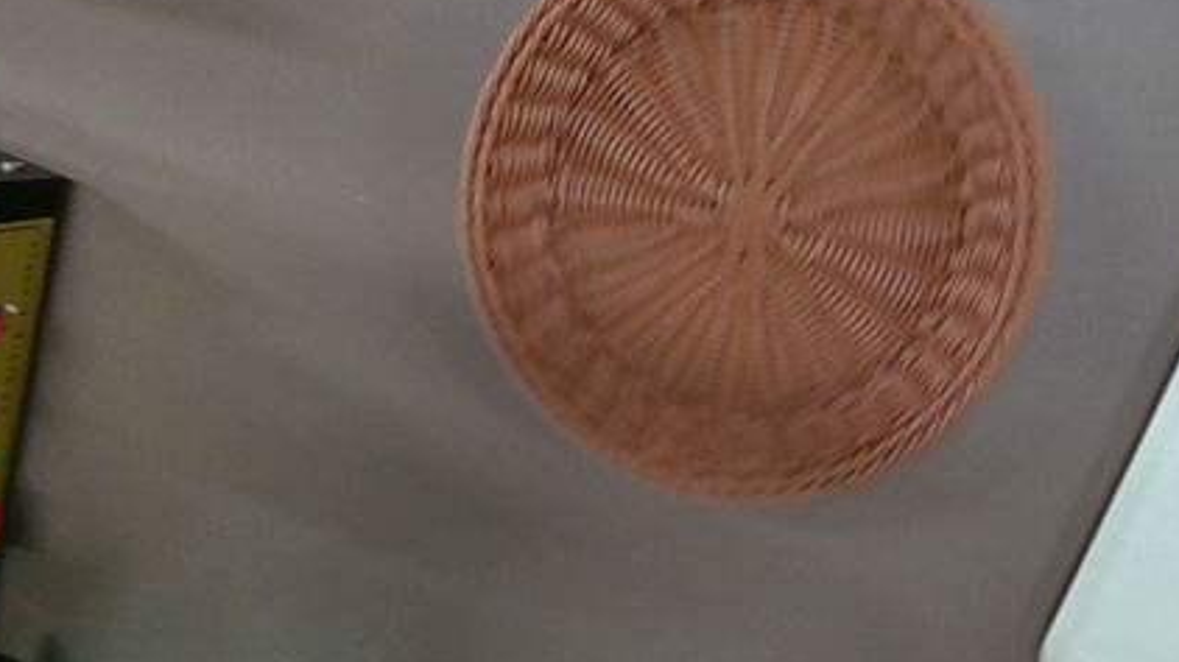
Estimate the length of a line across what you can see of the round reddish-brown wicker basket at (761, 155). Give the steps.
True span ≈ 28.9 cm
Opposite edges: (465, 202), (1049, 202)
Span in pixels = 1049 - 465 = 584 px
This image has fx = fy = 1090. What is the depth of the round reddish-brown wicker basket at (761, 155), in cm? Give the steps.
Depth = focal length * true span / span in pixels = 1090 * 28.9 / 584 = 53.9 cm
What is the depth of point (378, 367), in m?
0.65
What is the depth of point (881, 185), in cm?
56.8
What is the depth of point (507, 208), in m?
0.57
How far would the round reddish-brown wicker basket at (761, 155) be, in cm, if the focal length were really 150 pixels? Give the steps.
Depth = focal length * true span / span in pixels = 150 * 28.9 / 584 = 7.4 cm
